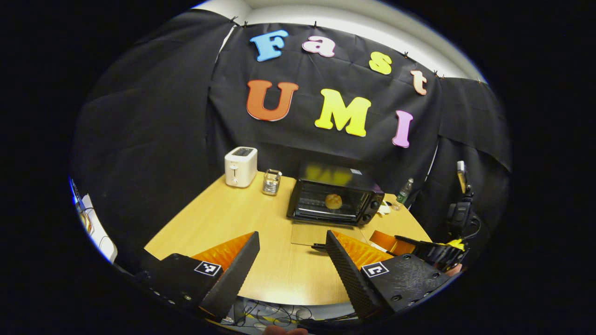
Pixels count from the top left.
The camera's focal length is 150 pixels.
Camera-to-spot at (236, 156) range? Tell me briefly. 58.2 centimetres or so.
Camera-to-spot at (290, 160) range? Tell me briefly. 86.8 centimetres or so.
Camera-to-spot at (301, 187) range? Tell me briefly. 44.0 centimetres or so.
